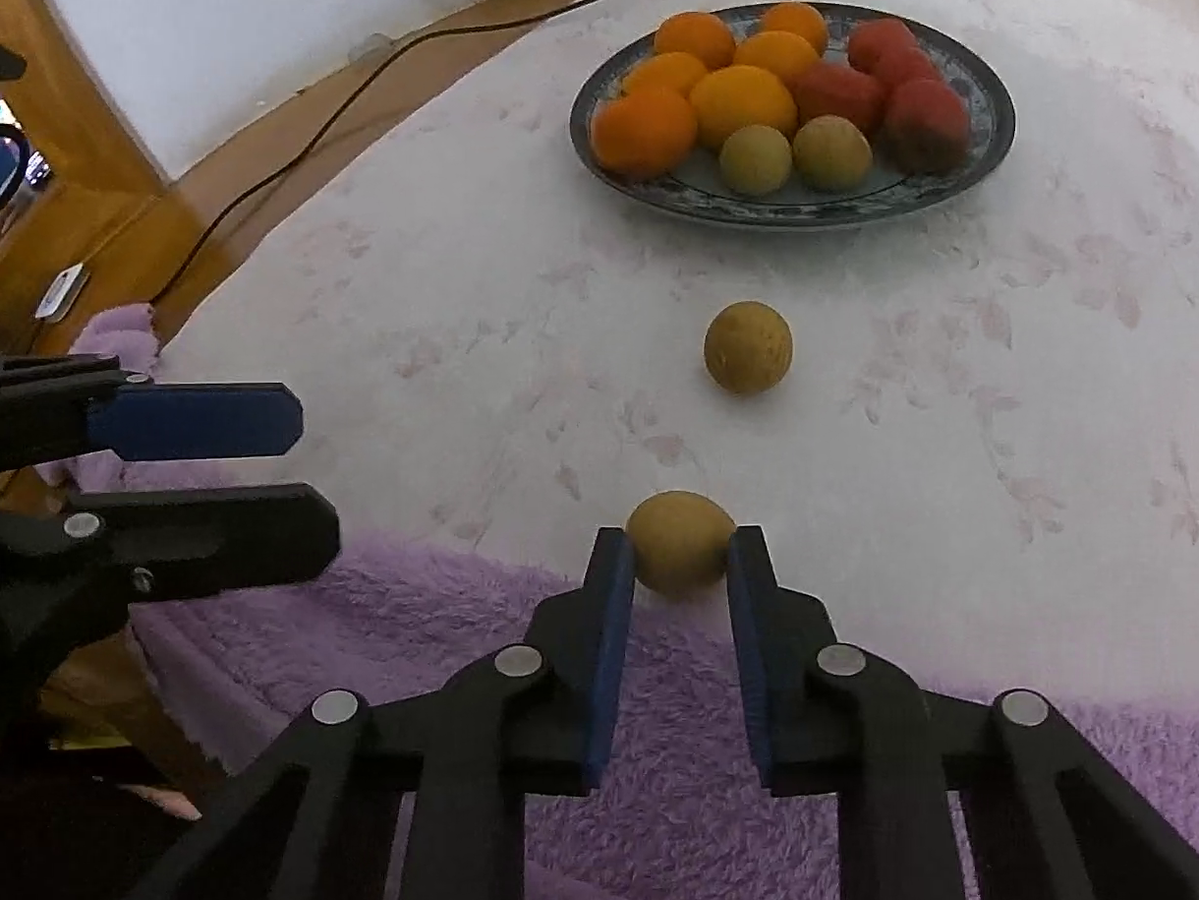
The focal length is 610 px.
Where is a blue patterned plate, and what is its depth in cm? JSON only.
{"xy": [695, 193], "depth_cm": 20.2}
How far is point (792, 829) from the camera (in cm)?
9.7
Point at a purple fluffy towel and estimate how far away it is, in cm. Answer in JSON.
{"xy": [679, 885], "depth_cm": 9.3}
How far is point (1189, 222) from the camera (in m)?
0.169
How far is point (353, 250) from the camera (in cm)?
23.7
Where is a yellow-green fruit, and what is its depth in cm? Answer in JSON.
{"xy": [750, 339], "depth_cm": 14.9}
